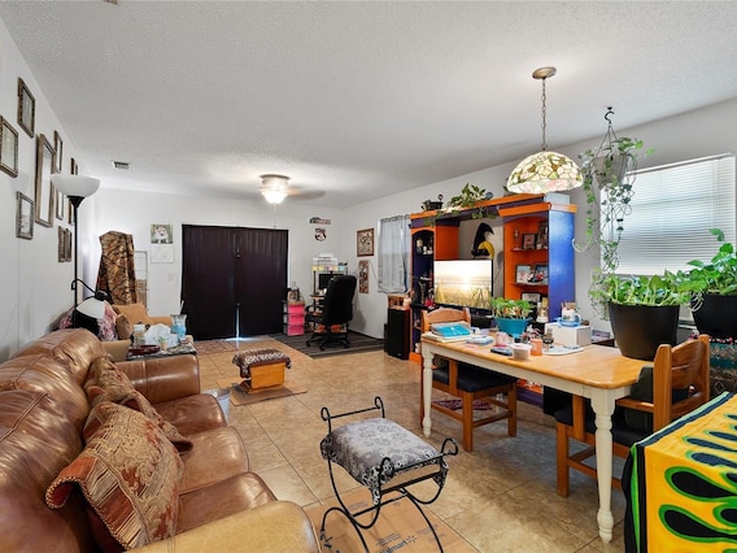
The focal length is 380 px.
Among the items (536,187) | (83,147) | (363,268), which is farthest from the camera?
(363,268)

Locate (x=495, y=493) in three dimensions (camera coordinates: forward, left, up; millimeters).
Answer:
(2154, -722, -1238)

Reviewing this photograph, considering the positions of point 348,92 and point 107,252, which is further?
point 107,252

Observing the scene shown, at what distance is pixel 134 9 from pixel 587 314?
4105 millimetres

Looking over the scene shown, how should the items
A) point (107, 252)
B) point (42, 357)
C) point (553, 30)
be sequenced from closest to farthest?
point (42, 357)
point (553, 30)
point (107, 252)

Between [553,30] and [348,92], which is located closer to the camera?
[553,30]

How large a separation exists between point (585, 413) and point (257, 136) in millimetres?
3387

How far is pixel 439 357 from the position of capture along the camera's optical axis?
3098 mm

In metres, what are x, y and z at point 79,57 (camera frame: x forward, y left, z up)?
(2.23, 1.70, 1.29)

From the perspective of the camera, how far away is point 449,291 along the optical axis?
4757mm

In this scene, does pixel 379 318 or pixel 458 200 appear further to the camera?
pixel 379 318

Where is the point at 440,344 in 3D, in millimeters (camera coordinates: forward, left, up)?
(2689, -514, -484)

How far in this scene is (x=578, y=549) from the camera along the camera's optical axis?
67.9 inches

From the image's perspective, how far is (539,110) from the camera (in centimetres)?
296

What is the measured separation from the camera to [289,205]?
725cm

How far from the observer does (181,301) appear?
6.44 m

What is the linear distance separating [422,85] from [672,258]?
98.2 inches

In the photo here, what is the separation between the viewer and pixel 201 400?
92.6 inches

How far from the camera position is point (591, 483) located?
226 centimetres

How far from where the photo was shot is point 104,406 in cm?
129

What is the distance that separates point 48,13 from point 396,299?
458 cm

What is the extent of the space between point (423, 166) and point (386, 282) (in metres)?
2.41

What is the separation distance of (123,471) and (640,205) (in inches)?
157
